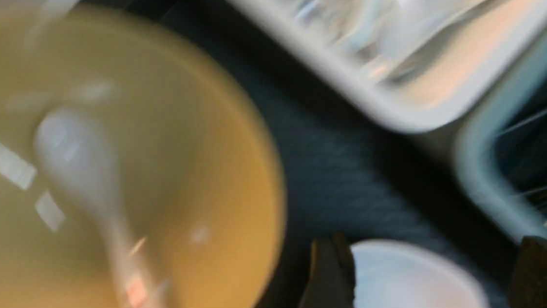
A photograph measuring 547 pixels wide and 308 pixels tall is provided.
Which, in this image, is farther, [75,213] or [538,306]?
[75,213]

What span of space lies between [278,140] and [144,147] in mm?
98

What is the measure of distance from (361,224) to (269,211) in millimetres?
109

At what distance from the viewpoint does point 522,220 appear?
0.280 m

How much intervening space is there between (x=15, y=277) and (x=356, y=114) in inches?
10.17

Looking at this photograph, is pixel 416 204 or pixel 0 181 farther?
pixel 416 204

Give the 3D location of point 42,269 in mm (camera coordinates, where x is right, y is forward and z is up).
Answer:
(-151, 289, -76)

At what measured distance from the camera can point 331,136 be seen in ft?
1.098

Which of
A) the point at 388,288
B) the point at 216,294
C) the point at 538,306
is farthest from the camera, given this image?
the point at 388,288

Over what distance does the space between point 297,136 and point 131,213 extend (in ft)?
0.430

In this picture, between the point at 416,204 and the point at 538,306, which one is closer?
the point at 538,306

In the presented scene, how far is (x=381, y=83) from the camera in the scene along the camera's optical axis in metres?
0.263

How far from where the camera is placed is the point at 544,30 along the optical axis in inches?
10.49

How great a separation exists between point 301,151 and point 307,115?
0.028 meters

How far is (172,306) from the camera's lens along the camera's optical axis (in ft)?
0.912

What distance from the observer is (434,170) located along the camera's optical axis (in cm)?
34.0

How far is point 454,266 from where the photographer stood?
1.123 feet

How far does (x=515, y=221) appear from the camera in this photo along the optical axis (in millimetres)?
279

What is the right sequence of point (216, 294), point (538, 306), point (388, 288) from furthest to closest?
point (388, 288), point (216, 294), point (538, 306)

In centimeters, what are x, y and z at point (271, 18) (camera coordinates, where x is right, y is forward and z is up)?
(-0.1, 26.4, 8.1)

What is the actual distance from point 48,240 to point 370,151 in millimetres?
234

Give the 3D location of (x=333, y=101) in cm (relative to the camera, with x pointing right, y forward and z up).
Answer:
(4.5, 33.3, 3.9)

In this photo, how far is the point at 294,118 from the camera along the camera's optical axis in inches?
13.09
